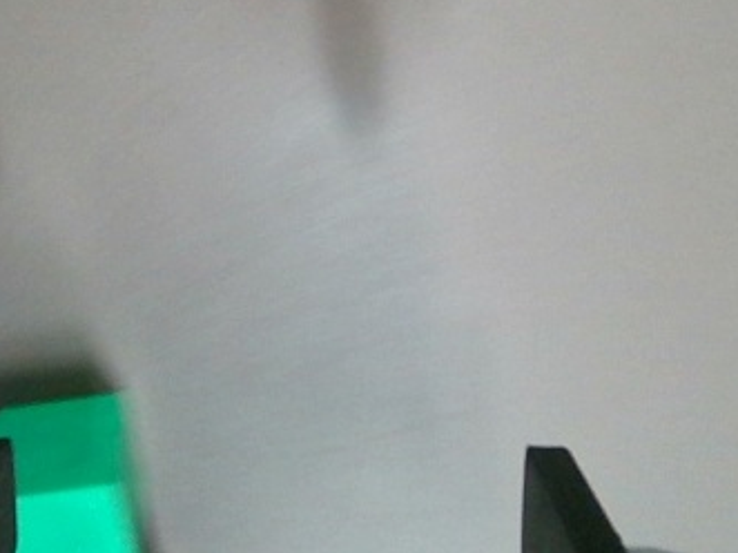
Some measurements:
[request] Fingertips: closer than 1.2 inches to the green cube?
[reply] No
